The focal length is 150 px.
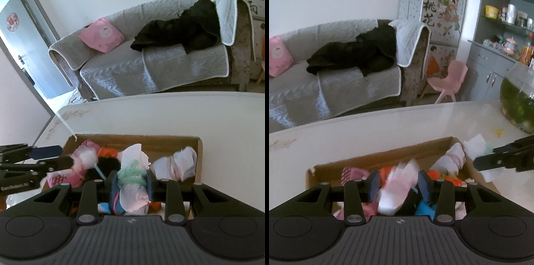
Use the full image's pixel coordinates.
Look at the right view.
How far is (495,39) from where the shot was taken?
3.614ft

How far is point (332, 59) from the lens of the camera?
886 mm

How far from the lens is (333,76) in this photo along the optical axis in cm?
90.0

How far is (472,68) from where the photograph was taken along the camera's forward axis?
1244mm

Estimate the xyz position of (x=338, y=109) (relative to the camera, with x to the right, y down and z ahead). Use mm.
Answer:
(-448, -167, 1024)

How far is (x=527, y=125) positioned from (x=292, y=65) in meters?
1.691

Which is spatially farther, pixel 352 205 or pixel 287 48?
pixel 287 48

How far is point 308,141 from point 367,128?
16.8 cm

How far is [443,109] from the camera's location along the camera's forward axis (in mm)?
531

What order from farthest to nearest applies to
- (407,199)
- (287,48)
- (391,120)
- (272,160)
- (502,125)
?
1. (287,48)
2. (502,125)
3. (391,120)
4. (272,160)
5. (407,199)

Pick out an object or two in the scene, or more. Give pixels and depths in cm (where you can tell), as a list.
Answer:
- red band (399, 189)
- cardboard box (380, 158): 29.3 cm

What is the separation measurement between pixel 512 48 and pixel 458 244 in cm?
135.6

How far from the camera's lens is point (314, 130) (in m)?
0.383

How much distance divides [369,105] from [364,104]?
58 mm

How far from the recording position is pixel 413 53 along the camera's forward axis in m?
0.965

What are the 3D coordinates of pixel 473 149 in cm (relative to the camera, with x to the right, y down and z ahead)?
(9.8, 2.3, 19.3)

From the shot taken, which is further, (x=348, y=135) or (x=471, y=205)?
(x=348, y=135)

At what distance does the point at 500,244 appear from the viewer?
3.6 centimetres
